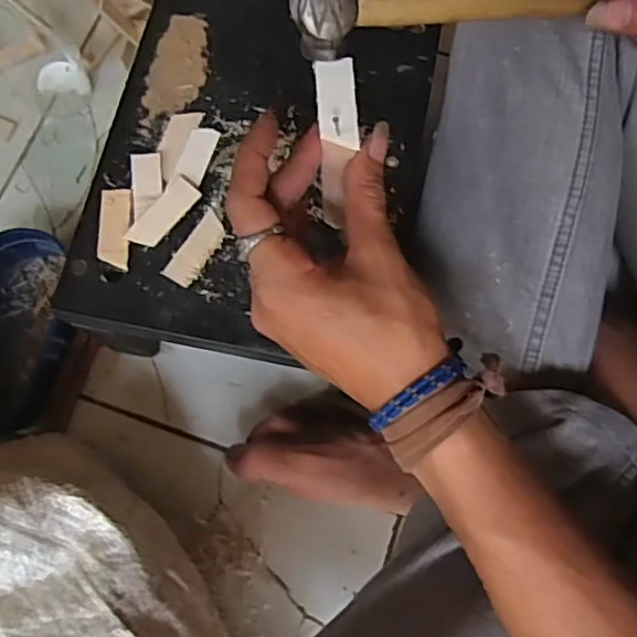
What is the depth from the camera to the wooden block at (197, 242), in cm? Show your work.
Edge pixels: (219, 217), (174, 283)
Actual size across the line of sight ≈ 5.0 cm
Size in pixels = √((219 − 174)² + (283 − 217)²) = 80 px
Focal length ≈ 650 px
Depth = focal length × actual size / size in pixels = 650 × 5.0 / 80 = 40.6 cm
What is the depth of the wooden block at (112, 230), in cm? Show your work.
Edge pixels: (119, 188), (114, 268)
Actual size across the line of sight ≈ 5.0 cm
Size in pixels = √((119 − 114)² + (268 − 188)²) = 80 px
Depth = focal length × actual size / size in pixels = 650 × 5.0 / 80 = 40.6 cm
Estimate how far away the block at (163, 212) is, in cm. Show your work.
Edge pixels: (191, 183), (136, 244)
Actual size across the line of sight ≈ 5.1 cm
Size in pixels = √((191 − 136)² + (244 − 183)²) = 82 px
Depth = focal length × actual size / size in pixels = 650 × 5.1 / 82 = 40.4 cm
